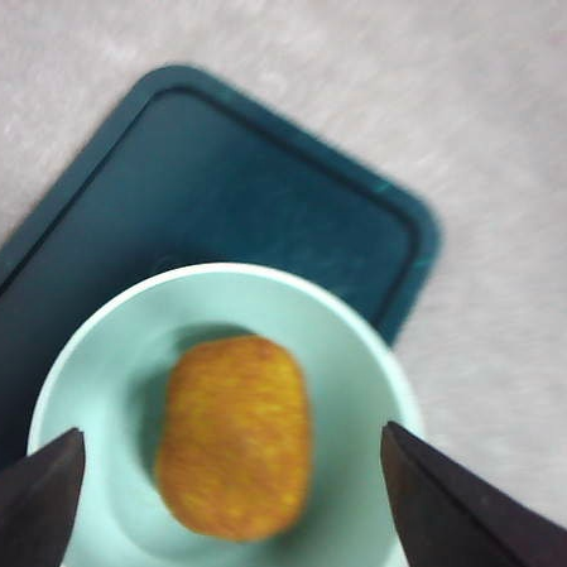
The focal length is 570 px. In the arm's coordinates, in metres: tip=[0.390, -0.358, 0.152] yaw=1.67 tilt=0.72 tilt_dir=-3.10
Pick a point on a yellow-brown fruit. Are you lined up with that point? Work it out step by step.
Yellow-brown fruit: pixel (234, 436)
Where the gripper would land if it went straight down: (228, 468)
Offset right in the picture: about 0.002 m
Offset up in the picture: about 0.010 m
Picture right, in the arm's axes = (cos(yaw), sin(yaw)) = (cos(1.67), sin(1.67)) = (-0.099, 0.995)
Picture up, in the arm's axes = (-sin(yaw), cos(yaw)) = (-0.995, -0.099)
Move = offset right * picture right + offset up * picture up = 0.002 * (-0.099, 0.995) + 0.010 * (-0.995, -0.099) = (-0.010, 0.001) m
Target = tip + move = (0.390, -0.358) + (-0.010, 0.001) = (0.380, -0.357) m
Length of the move = sqrt((-0.010)^2 + 0.001^2) = 0.010 m
Lined up (within 0.02 m)? 0.010 < 0.02, so yes
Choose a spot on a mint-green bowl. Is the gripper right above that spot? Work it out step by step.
Mint-green bowl: pixel (95, 417)
Where the gripper would land if it went straight down: (228, 468)
Offset right in the picture: about -0.048 m
Offset up in the picture: about 0.020 m
Picture right, in the arm's axes = (cos(yaw), sin(yaw)) = (cos(1.67), sin(1.67)) = (-0.099, 0.995)
Picture up, in the arm's axes = (-sin(yaw), cos(yaw)) = (-0.995, -0.099)
Move = offset right * picture right + offset up * picture up = -0.048 * (-0.099, 0.995) + 0.020 * (-0.995, -0.099) = (-0.015, -0.050) m
Target = tip + move = (0.390, -0.358) + (-0.015, -0.050) = (0.375, -0.408) m
Length of the move = sqrt((-0.015)^2 + (-0.050)^2) = 0.052 m
Lined up (within 0.02 m)? 0.052 >= 0.02, so no
